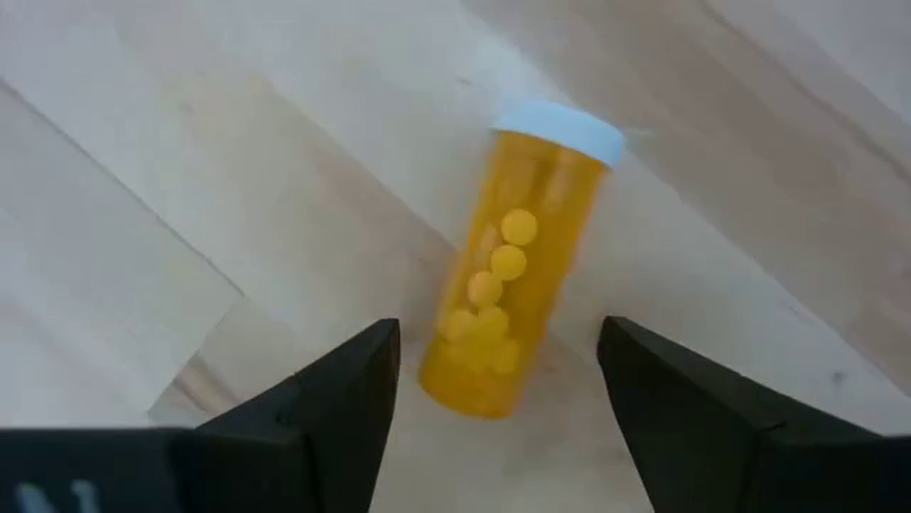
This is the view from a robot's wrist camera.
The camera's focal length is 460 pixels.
Give your best guess for how wide the orange bottle is. Measure in centimeters. Digits only.
=> 2.2
How much does the orange bottle measure along its longest side (centimeters)? Digits only.
=> 6.9
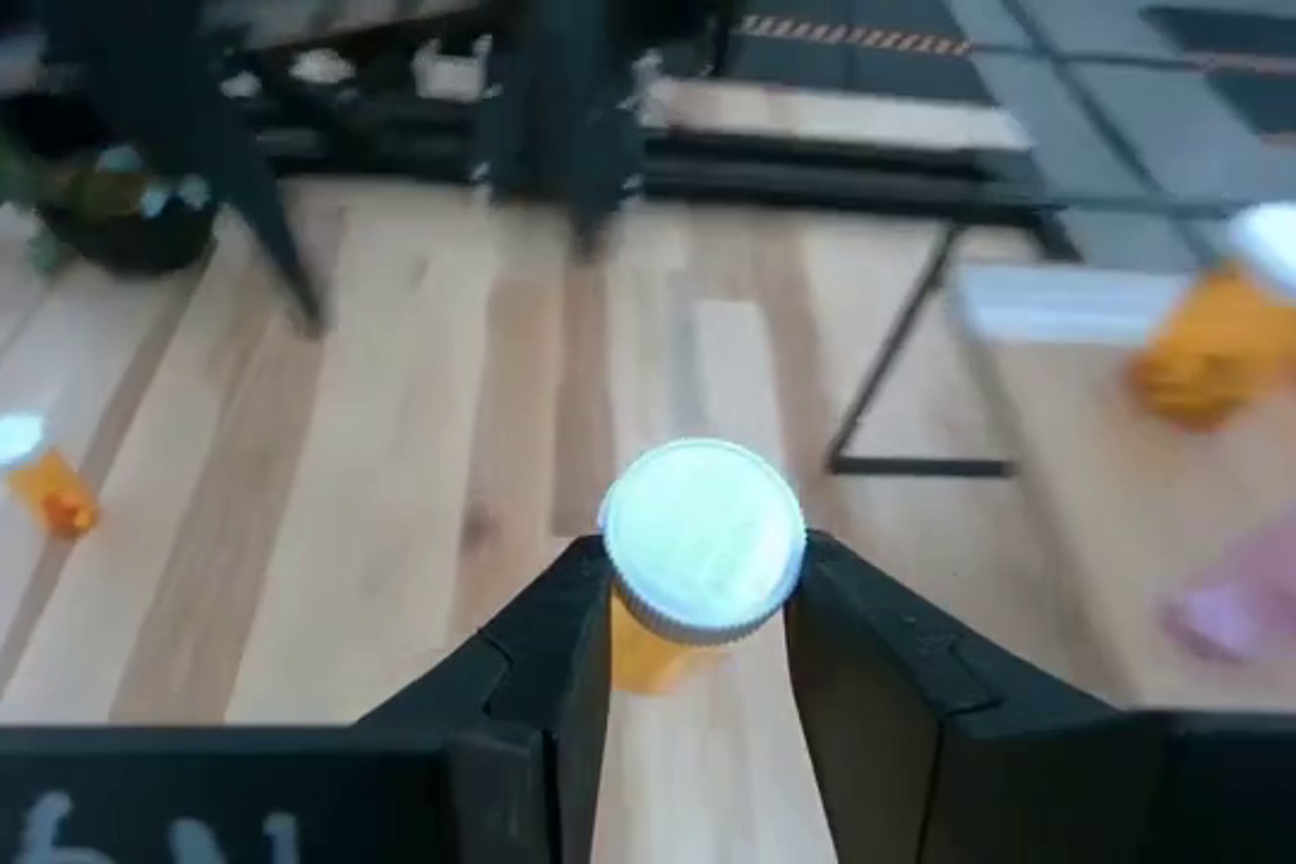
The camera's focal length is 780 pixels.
Give your best guess for how wide the white cap is. Measure in centimeters. Digits only.
=> 2.6
